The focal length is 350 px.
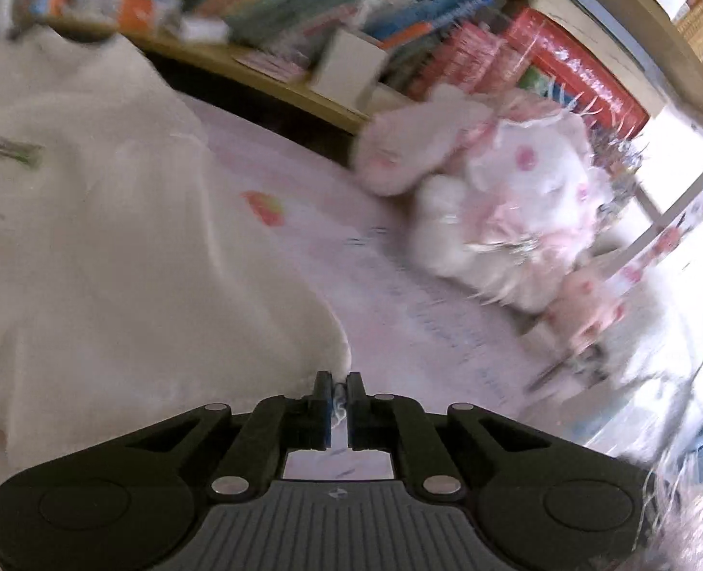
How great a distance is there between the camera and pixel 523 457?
0.197 ft

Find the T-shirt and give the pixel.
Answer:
(106, 263)

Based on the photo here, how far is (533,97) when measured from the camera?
0.786 feet

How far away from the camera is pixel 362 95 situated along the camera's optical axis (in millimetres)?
314

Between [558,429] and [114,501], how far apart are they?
0.898 ft

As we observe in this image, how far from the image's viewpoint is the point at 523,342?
0.30 metres

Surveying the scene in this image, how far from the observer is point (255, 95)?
328 mm

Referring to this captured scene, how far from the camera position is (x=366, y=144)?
0.30 metres

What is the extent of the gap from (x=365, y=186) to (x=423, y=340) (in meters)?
0.15

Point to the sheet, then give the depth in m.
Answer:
(371, 287), 0.249 m

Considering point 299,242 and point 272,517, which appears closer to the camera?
point 272,517

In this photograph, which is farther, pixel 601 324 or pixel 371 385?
pixel 601 324

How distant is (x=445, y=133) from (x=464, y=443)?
0.799 feet

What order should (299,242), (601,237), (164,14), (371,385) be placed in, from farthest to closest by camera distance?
(601,237) → (164,14) → (299,242) → (371,385)

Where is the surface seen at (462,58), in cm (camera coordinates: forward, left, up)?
(29.0, -10.9, 22.0)

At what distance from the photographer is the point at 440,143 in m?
0.26

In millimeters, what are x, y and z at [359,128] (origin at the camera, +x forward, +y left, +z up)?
(320, -9, 148)

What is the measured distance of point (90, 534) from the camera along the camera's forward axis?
0.04 metres

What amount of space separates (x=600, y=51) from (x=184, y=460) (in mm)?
448
